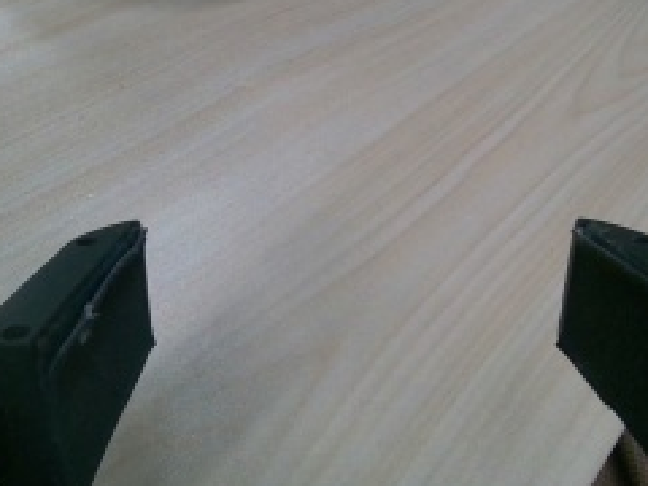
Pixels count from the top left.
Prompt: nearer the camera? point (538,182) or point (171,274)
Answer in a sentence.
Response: Looking at point (538,182) and point (171,274), what sits nearer the lens is point (171,274).

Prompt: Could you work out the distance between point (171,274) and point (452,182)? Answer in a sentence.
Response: As the crow flies, point (171,274) to point (452,182) is 94 mm.

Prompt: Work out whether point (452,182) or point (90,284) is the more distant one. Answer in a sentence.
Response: Of point (452,182) and point (90,284), the more distant from the viewpoint is point (452,182).

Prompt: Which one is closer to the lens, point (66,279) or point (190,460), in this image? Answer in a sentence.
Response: Between point (66,279) and point (190,460), the one that comes first in depth is point (66,279).

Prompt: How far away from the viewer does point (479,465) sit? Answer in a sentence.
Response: Looking through the camera, point (479,465) is about 150 mm away.

